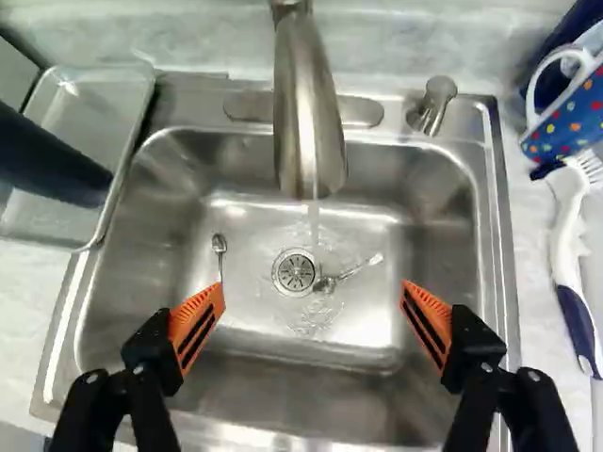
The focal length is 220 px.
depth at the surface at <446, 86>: 30 centimeters
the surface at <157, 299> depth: 42 centimeters
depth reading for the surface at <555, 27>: 26 centimeters
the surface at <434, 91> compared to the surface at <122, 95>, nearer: The surface at <434, 91>
